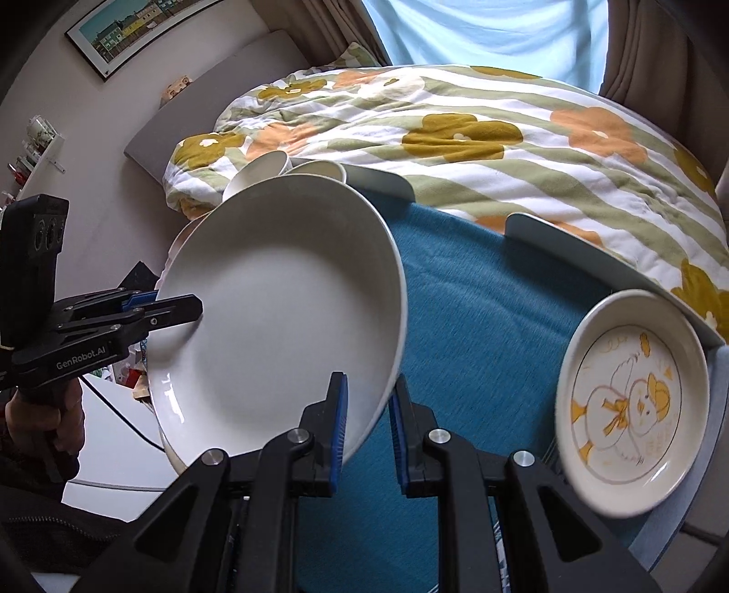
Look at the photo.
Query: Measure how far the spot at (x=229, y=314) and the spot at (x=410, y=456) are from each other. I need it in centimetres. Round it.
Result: 14 cm.
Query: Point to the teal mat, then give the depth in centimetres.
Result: (x=492, y=318), 21 cm
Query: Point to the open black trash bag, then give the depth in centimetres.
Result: This image doesn't seem to have an open black trash bag in it.
